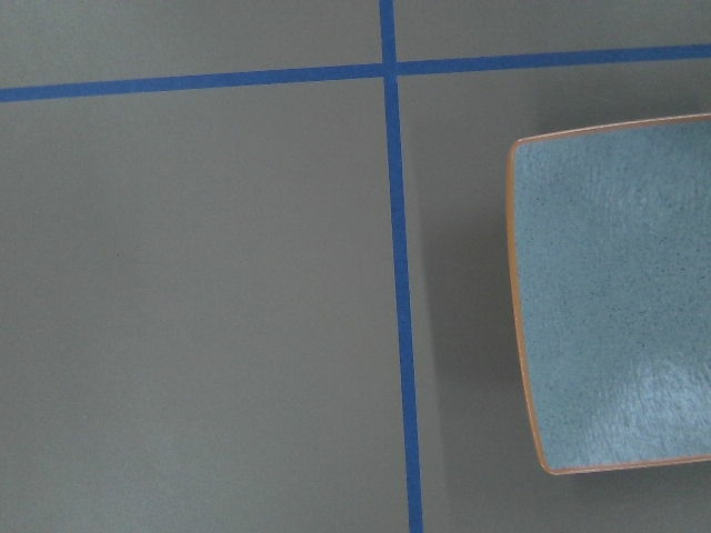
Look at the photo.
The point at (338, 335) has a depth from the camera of 38.2 cm.
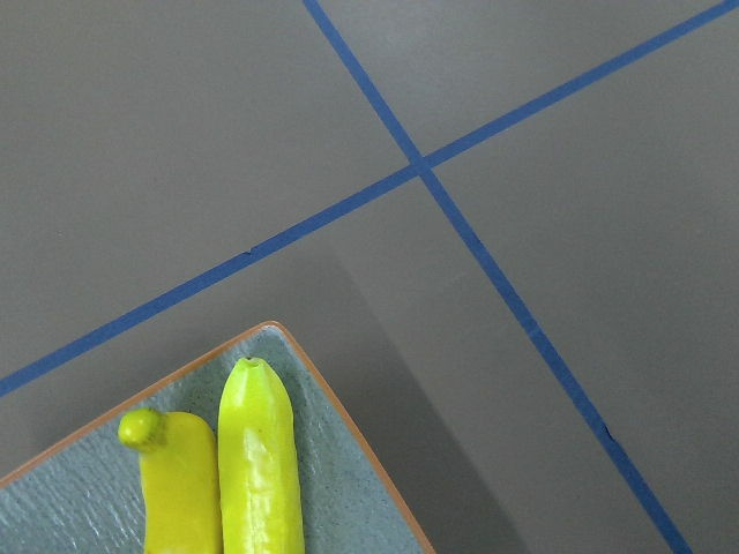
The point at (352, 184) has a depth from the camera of 37.5 cm.
